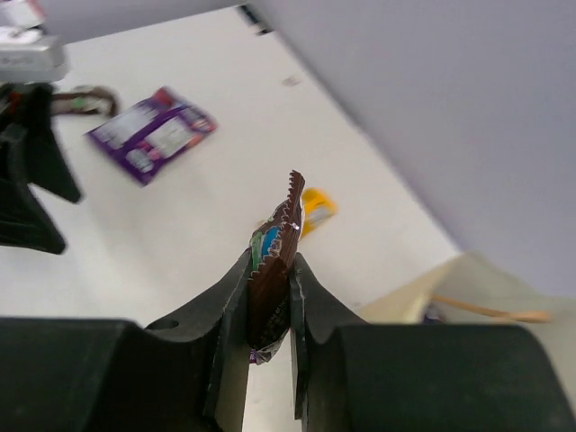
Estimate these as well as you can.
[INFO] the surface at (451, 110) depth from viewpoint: 519 mm
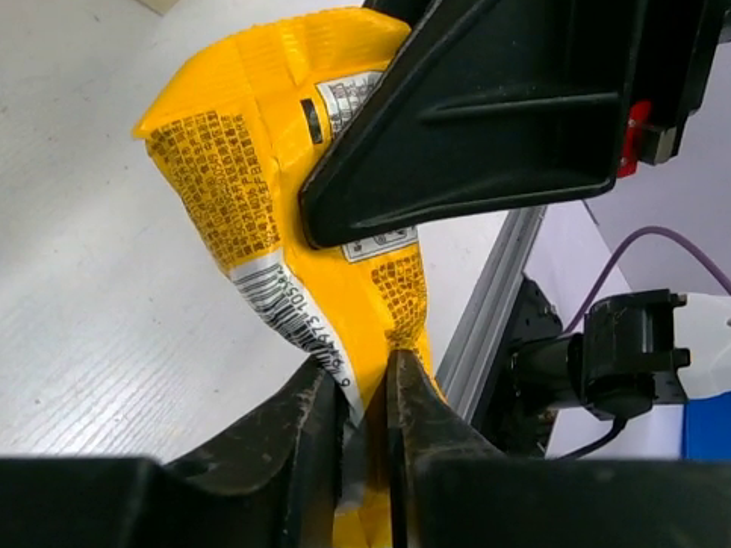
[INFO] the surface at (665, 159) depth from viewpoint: 151 mm
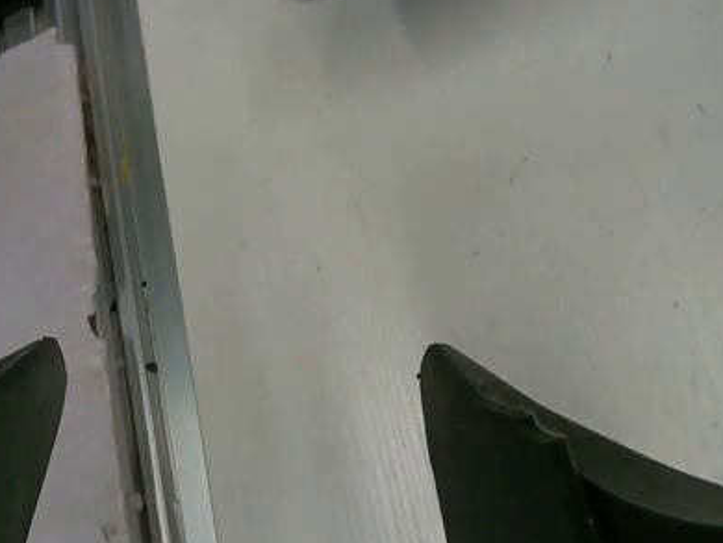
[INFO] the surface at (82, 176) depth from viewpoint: 358 mm
